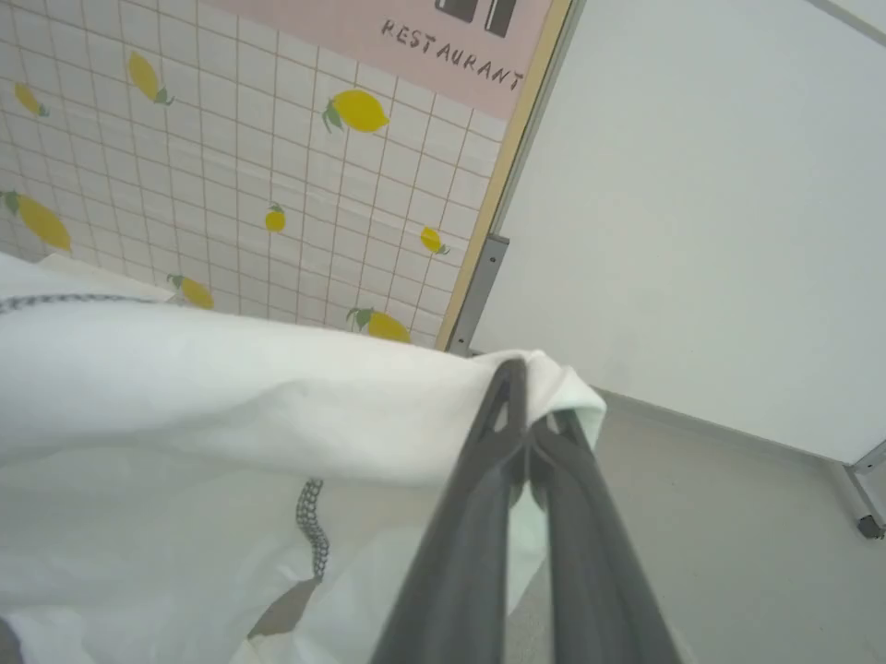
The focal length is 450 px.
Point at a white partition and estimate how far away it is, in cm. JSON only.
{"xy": [748, 230], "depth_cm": 84.3}
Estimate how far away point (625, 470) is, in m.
1.05
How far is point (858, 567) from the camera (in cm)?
105.5
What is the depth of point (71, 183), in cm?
67.2
